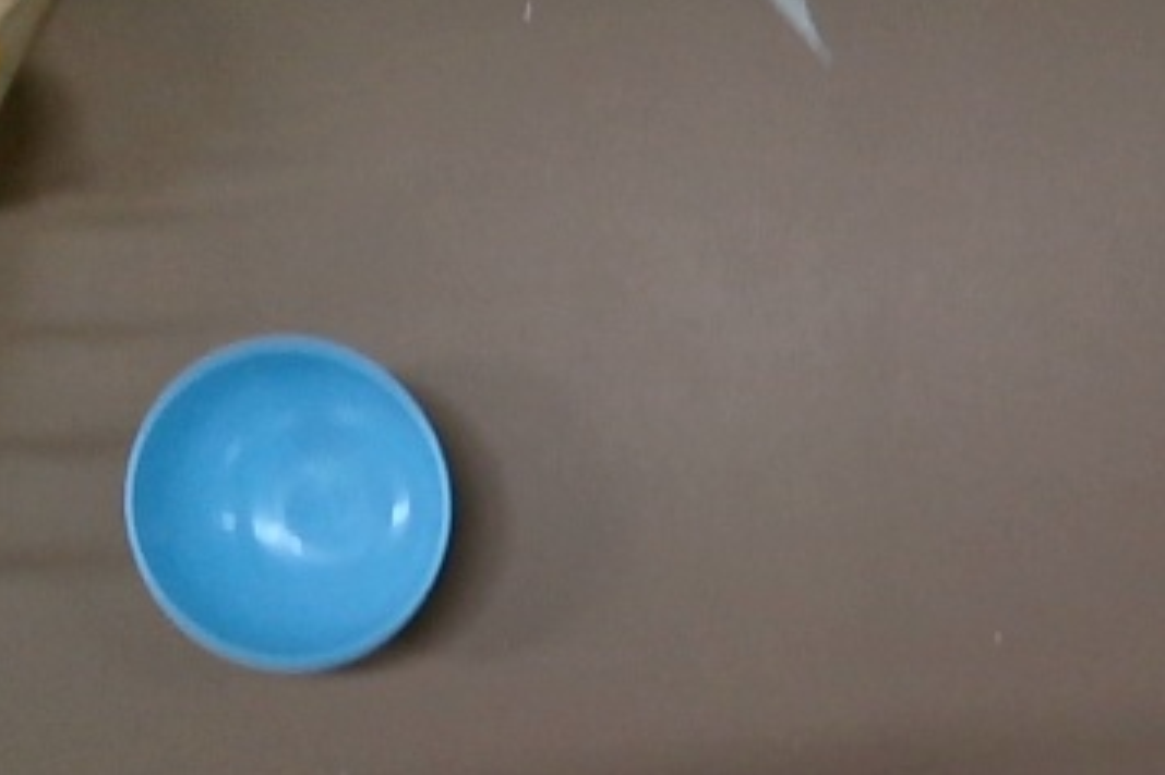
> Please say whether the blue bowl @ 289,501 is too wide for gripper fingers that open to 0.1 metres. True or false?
true
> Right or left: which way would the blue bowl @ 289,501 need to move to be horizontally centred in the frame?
right
